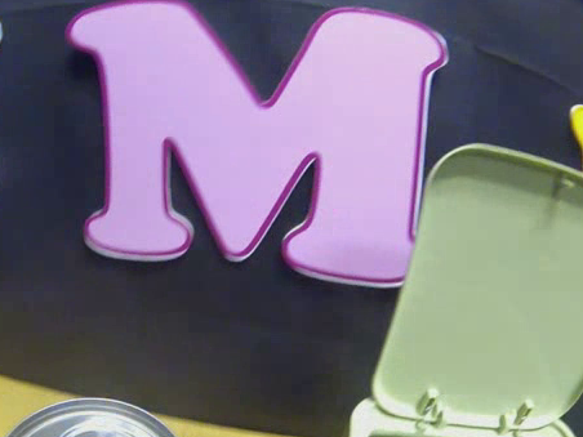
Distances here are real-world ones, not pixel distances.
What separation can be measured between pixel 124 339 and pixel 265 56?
407 mm

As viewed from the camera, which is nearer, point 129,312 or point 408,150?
point 408,150

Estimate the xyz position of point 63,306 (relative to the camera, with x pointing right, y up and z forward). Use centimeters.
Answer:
(-27.8, -12.2, 44.4)

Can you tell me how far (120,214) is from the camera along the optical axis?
0.40 m

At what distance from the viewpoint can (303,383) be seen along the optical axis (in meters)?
0.49

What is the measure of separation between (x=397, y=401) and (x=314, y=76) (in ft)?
0.97

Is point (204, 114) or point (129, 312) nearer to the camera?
point (204, 114)

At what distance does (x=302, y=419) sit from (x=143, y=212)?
1.261 feet

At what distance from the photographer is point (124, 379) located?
19.72 inches

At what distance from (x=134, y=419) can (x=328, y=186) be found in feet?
1.08

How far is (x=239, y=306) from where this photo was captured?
443 mm

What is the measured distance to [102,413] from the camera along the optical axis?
8.6 centimetres

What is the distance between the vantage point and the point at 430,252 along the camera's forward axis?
233 millimetres

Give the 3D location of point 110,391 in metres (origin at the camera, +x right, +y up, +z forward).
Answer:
(-0.251, -0.289, 0.516)

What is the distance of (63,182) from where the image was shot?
0.38 meters

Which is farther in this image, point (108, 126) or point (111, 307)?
point (111, 307)

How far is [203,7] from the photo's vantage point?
0.34 metres

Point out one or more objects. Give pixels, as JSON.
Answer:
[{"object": "lid", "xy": [504, 280]}]
